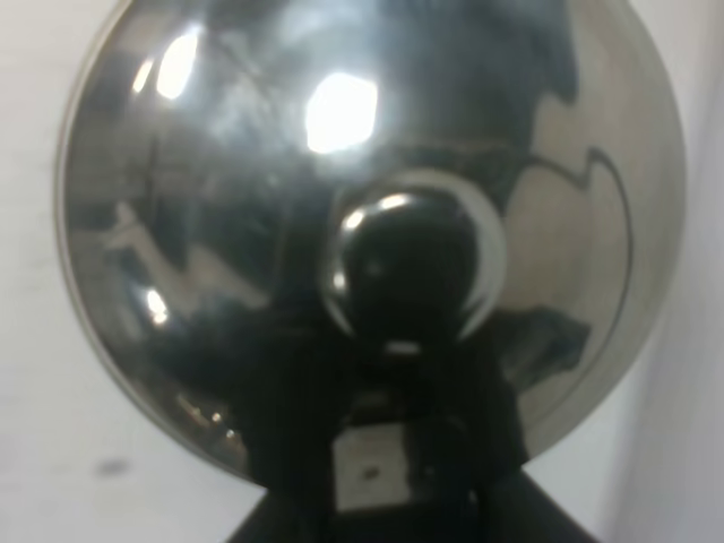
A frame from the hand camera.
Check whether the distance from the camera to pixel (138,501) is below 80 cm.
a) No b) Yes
b
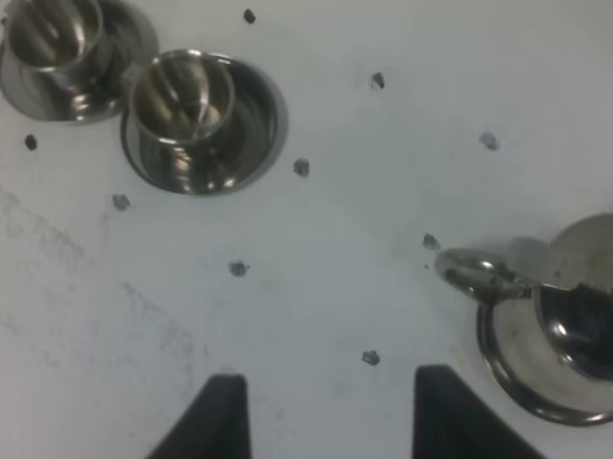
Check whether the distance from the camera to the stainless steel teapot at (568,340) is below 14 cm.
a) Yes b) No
b
